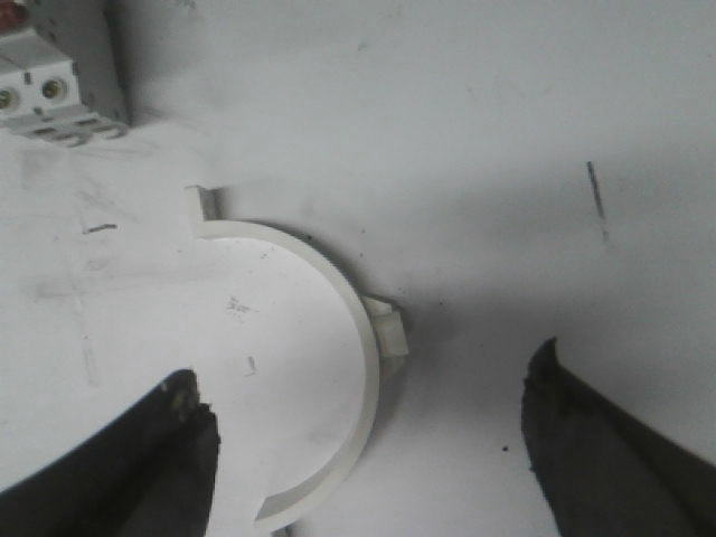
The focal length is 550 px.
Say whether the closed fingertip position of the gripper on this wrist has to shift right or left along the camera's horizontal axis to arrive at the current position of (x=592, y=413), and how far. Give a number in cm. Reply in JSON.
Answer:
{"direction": "right", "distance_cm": 3.5}

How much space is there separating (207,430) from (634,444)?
8.0 cm

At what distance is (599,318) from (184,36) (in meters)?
0.215

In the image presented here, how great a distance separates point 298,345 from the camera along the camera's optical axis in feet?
0.770

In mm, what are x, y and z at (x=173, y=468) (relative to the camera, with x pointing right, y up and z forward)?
(-32, -37, 97)

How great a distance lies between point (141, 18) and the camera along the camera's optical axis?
24.3 centimetres

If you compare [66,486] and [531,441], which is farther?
[531,441]

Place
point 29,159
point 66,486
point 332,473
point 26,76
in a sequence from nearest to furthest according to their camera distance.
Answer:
point 66,486 → point 26,76 → point 332,473 → point 29,159

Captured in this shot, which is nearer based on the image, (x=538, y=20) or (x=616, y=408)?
(x=616, y=408)

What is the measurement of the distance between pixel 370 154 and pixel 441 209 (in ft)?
0.126

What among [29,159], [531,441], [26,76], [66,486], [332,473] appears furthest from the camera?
[29,159]

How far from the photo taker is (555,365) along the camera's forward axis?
0.109m

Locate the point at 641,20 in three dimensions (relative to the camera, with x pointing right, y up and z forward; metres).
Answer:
(0.123, 0.100, 0.237)

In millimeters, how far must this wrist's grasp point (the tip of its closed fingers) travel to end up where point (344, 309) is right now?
118

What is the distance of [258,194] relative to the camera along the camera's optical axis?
237 mm

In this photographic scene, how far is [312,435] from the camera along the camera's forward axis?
0.764ft

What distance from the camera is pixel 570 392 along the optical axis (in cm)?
9.6

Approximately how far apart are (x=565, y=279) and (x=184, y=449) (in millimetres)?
180

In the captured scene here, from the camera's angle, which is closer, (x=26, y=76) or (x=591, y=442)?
(x=591, y=442)

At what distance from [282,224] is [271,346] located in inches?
2.06

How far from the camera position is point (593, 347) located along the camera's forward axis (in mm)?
231

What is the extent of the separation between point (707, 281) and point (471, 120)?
119 millimetres

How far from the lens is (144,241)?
0.239 m

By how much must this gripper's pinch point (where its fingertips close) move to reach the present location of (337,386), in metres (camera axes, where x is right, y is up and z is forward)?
(-0.010, -0.023, 0.117)

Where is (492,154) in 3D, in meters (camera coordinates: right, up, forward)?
(0.059, 0.043, 0.236)

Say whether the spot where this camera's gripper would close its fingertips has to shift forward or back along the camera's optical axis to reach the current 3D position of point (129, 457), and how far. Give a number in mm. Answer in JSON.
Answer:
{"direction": "back", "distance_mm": 34}

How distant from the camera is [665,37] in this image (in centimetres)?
23.7
